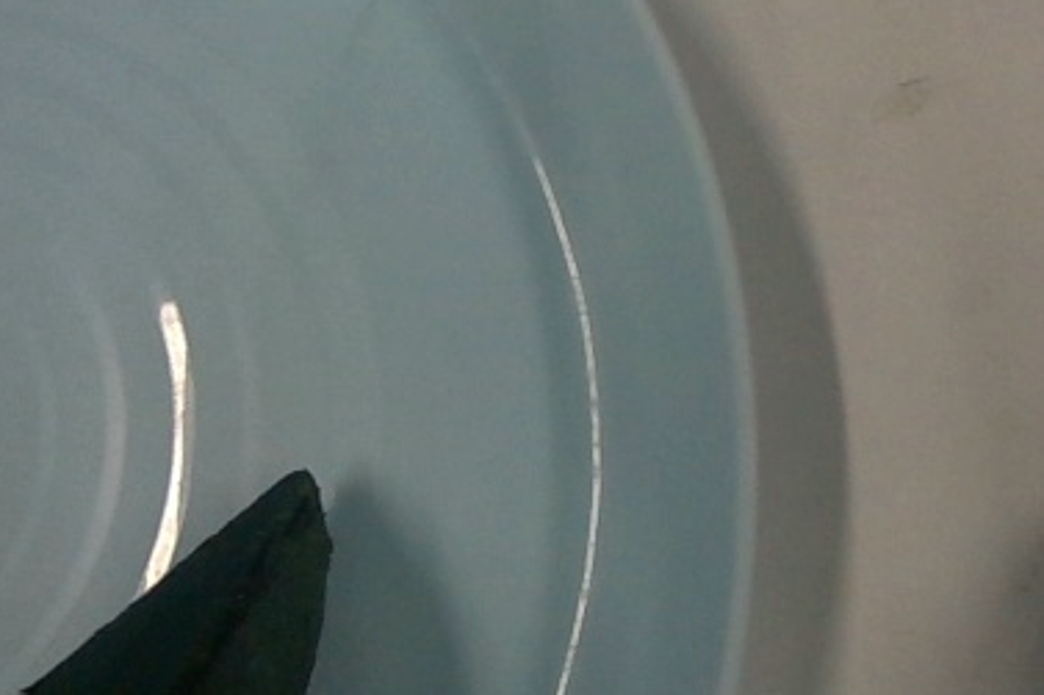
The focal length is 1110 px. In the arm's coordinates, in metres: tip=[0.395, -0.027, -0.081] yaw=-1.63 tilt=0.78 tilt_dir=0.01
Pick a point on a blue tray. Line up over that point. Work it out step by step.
Blue tray: at (78, 214)
Going straight down, the gripper lands at: (718, 514)
Offset right in the picture ≈ -0.066 m
Offset up in the picture ≈ 0.029 m
Picture right, in the arm's axes = (cos(yaw), sin(yaw)) = (cos(-1.63), sin(-1.63)) = (-0.059, -0.998)
Picture up, in the arm's axes = (-sin(yaw), cos(yaw)) = (0.998, -0.059)
Move = offset right * picture right + offset up * picture up = -0.066 * (-0.059, -0.998) + 0.029 * (0.998, -0.059) = (0.033, 0.064) m
New position = tip + move = (0.395, -0.027) + (0.033, 0.064) = (0.428, 0.037) m
Distance to move = sqrt(0.033^2 + 0.064^2) = 0.072 m
Lined up before the move (within 0.02 m)? 0.072 >= 0.02, so no
